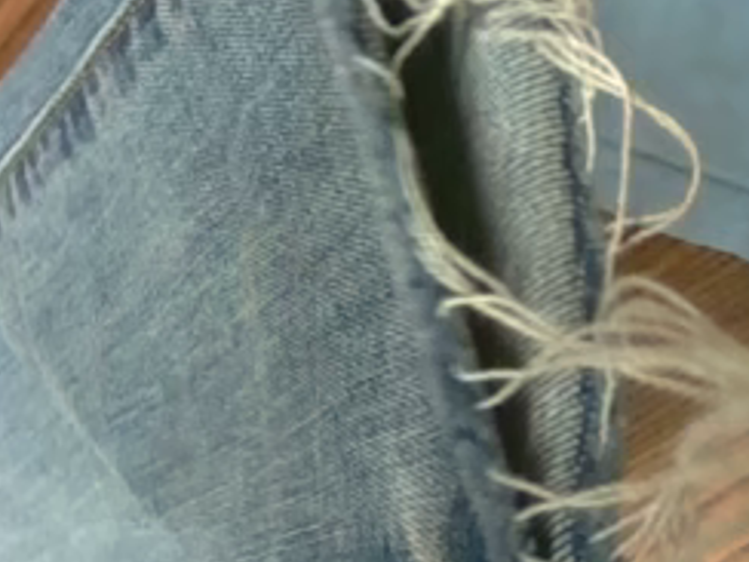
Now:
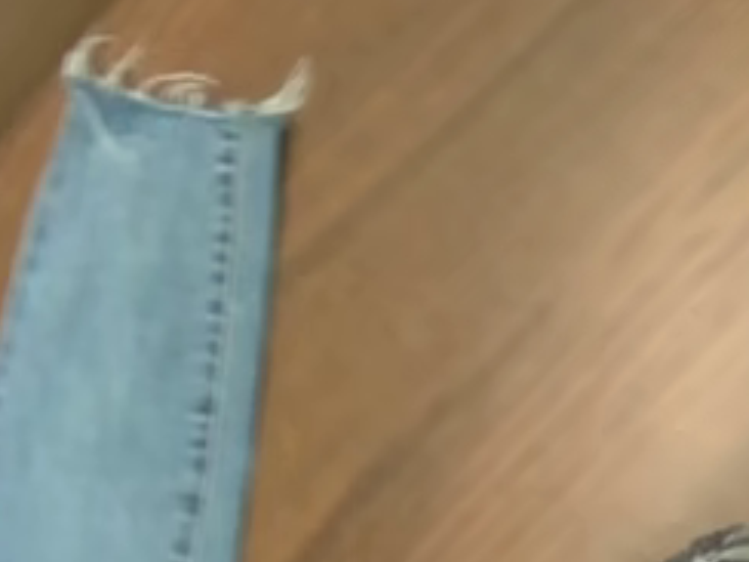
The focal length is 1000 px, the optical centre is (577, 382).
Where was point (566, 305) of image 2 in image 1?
out of view
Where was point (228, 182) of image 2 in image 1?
out of view
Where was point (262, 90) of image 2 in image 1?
out of view
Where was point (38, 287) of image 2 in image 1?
out of view
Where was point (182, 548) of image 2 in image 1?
out of view
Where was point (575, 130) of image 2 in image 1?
out of view
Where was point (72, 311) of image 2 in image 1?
out of view
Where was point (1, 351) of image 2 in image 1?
out of view
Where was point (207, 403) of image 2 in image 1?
out of view
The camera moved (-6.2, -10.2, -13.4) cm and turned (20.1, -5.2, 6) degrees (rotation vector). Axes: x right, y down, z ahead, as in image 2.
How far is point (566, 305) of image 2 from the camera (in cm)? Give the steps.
Same point in image 1: out of view, so can't triangulate
Depth ≈ 40.9 cm
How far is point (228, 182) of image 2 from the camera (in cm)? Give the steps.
Same point in image 1: out of view, so can't triangulate
Depth ≈ 45.6 cm
